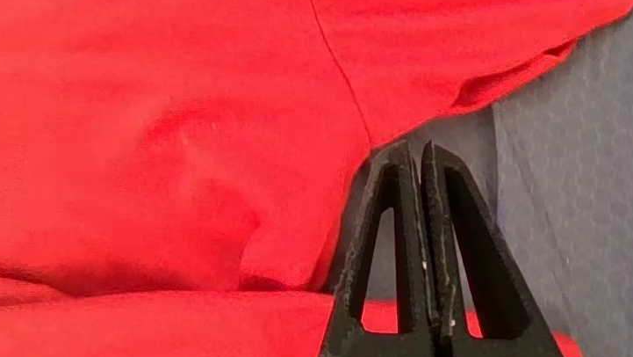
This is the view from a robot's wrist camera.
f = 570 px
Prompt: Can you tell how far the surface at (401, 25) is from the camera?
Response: Around 220 millimeters.

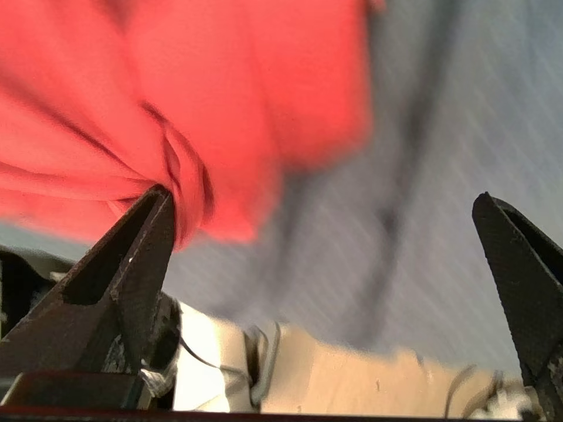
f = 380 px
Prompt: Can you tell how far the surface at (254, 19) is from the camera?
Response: Around 130 millimeters.

